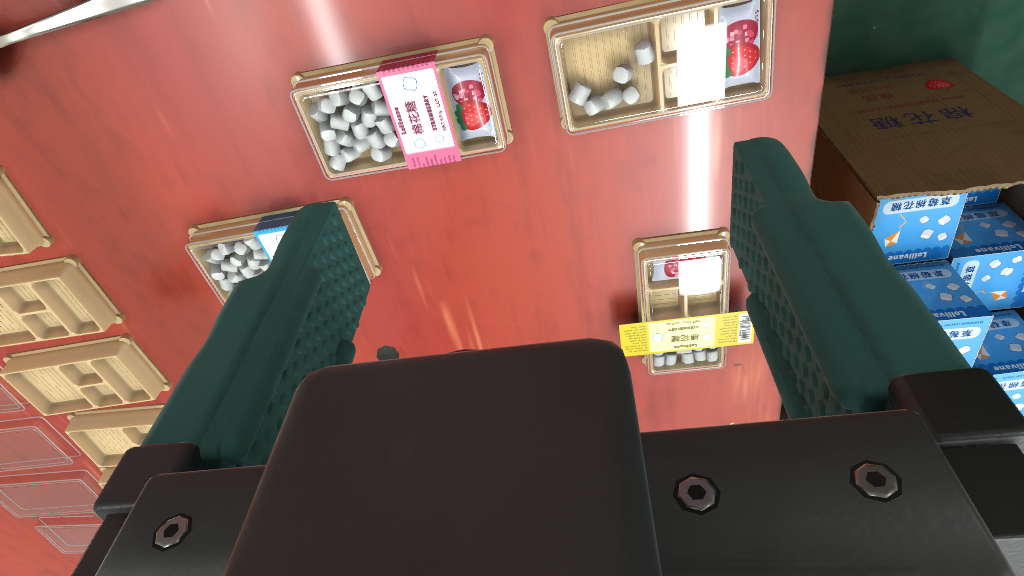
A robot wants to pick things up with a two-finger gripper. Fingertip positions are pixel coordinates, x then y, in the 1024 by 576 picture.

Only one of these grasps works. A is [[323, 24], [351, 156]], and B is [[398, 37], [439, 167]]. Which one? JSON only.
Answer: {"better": "B", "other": "finger_hits_object"}

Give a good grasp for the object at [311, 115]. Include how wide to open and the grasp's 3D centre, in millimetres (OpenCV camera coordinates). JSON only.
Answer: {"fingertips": [[383, 38], [425, 171]], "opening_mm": 81, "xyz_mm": [-61, -103, 361]}

